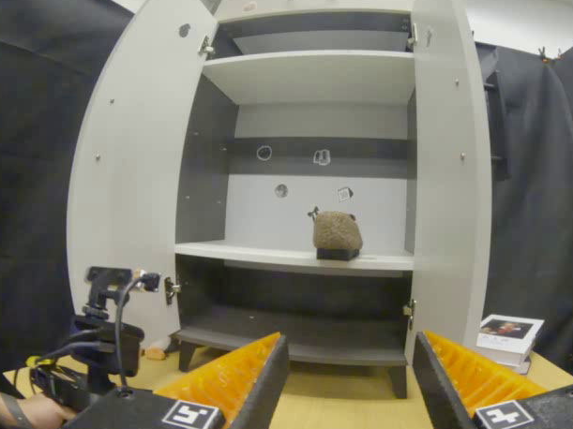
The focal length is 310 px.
- shallower of point (158,398) and point (370,191): point (158,398)
- viewer distance to point (230,236) (centimetres): 84.5
- point (524,36) compared to point (127,183), nearer: point (127,183)
- point (364,157) observed depth (centimetres): 75.5
